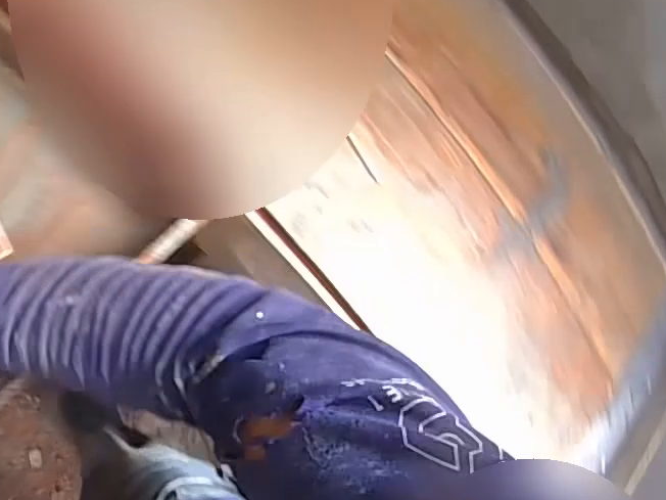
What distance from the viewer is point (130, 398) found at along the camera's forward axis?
31.6 cm

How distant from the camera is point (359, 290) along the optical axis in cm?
61.1

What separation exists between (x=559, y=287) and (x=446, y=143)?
0.722 feet

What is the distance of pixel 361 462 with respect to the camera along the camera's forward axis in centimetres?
23.5

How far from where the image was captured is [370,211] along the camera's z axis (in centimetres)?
63.0

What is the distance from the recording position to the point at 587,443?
72.5 centimetres

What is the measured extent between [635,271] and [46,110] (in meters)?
0.77

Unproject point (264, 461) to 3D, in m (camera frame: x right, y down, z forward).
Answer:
(-0.027, 0.089, 0.256)

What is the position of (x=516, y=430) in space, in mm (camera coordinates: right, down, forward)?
(220, 194, 680)

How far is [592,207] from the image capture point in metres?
0.78

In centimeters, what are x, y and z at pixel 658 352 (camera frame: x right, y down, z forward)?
(47.6, 12.3, 80.1)

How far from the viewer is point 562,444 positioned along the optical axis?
703mm

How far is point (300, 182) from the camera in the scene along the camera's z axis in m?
0.60

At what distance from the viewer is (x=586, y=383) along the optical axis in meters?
0.73
